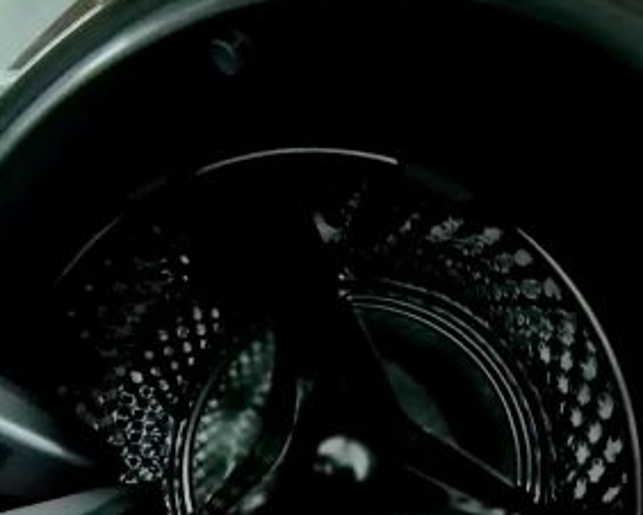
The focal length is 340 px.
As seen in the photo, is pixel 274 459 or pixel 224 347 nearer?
pixel 274 459

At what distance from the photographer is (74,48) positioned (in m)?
0.16

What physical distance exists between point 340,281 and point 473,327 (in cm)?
19.0

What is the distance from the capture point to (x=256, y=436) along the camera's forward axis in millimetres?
436

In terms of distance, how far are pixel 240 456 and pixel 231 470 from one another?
0.03 m

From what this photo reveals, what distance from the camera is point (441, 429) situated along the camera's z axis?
0.40 meters

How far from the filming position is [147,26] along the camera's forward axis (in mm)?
132

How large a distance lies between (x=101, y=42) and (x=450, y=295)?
1.472 ft

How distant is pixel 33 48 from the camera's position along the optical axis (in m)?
1.28

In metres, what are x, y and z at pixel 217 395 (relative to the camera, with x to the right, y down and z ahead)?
(-0.161, 0.221, 0.501)

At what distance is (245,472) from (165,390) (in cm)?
16.8

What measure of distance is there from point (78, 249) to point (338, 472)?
43.2 cm

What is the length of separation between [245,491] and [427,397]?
0.28m

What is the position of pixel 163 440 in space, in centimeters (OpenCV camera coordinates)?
(-23.4, 27.9, 43.5)

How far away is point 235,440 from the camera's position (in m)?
0.45

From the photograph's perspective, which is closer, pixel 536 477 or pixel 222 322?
pixel 536 477

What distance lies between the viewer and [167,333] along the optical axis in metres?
0.42

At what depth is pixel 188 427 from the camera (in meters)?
0.47

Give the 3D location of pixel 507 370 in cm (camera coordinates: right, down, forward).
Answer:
(23.7, 13.1, 40.7)

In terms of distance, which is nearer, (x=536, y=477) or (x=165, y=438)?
(x=536, y=477)

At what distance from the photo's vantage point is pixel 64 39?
0.17 m
